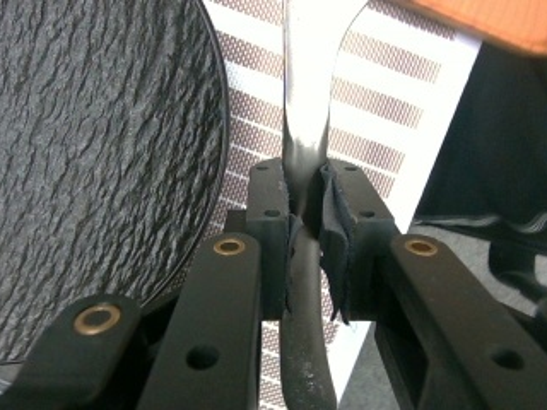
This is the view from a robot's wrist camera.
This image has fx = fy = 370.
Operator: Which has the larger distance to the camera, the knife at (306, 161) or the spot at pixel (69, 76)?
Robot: The spot at pixel (69, 76)
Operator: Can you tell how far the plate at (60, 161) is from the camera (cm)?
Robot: ~17.3 centimetres
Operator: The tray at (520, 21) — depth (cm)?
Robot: ~17.0 centimetres
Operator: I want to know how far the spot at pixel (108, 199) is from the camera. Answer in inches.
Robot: ~6.8 inches
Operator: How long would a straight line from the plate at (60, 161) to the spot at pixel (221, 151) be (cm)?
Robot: ~7.7 centimetres
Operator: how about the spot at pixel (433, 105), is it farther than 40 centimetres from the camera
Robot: No
